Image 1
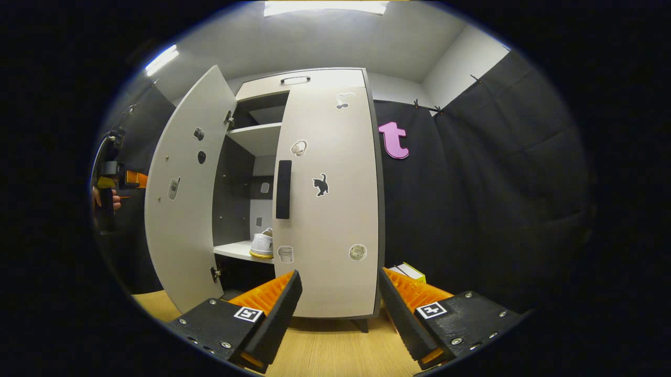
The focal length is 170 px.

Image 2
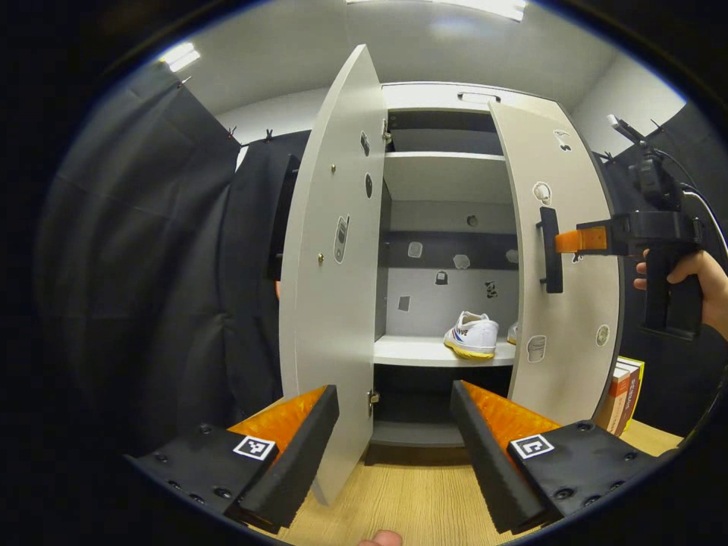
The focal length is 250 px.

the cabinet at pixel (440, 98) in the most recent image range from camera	445 millimeters
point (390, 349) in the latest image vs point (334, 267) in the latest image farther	point (390, 349) in the latest image
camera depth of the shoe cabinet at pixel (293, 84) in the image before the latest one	487 millimeters
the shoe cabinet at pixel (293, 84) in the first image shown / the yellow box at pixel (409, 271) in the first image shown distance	869 millimeters
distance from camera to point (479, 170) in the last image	499 millimeters
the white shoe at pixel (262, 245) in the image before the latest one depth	409 millimeters
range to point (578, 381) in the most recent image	272 millimeters
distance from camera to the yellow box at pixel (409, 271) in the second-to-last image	474 millimeters
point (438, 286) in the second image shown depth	686 millimeters
